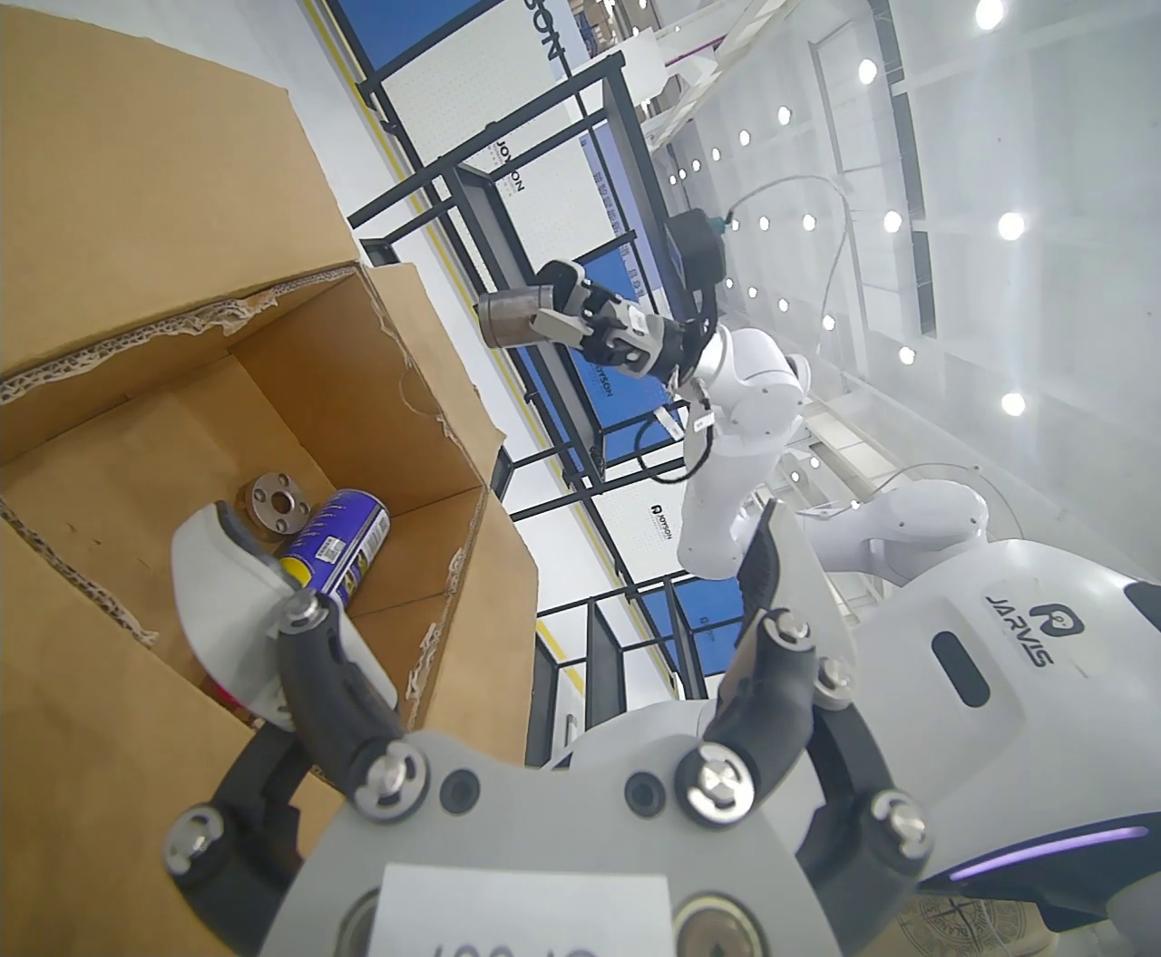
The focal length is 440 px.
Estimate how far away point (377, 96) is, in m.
2.416
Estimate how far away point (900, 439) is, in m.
4.641
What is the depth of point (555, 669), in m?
2.110
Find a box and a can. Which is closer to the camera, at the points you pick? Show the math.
Box: pixel (200, 330), depth ≈ 19.2 cm
Can: pixel (332, 553), depth ≈ 32.4 cm
Compare the depths: 19.2 < 32.4
Closer to the camera: box
